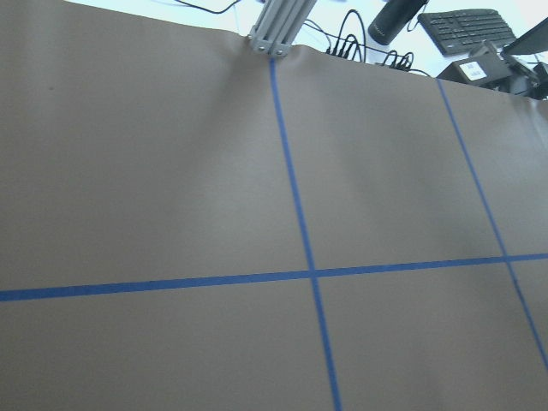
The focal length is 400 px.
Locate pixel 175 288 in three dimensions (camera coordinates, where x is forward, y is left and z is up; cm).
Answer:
(43.8, 10.8, -9.0)

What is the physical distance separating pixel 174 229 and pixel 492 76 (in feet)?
3.168

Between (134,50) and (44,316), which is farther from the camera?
(134,50)

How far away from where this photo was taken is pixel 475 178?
75.0 cm

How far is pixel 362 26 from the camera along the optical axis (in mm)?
939

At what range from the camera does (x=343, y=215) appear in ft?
1.904

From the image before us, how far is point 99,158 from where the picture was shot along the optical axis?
0.465 meters

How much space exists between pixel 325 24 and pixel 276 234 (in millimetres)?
619

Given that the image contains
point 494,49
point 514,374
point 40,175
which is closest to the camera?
point 40,175

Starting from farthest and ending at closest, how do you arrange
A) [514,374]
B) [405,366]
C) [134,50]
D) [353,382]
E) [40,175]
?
[514,374]
[134,50]
[405,366]
[353,382]
[40,175]

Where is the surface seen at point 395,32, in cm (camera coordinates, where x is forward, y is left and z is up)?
(97.8, -29.8, 42.9)

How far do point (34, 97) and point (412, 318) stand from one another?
558 mm

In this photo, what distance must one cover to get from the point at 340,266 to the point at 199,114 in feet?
0.937

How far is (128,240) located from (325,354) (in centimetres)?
26.6

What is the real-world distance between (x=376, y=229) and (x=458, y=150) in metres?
0.301

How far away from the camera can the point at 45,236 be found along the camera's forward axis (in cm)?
40.6

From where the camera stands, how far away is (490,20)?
1294 mm

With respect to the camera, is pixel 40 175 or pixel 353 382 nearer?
pixel 40 175

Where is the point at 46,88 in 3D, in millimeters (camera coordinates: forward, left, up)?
(475, 272, 142)

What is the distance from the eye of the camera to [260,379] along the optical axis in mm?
434

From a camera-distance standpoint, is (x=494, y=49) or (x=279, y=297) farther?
(x=494, y=49)

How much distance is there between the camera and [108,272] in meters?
0.417

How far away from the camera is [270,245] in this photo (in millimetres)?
509
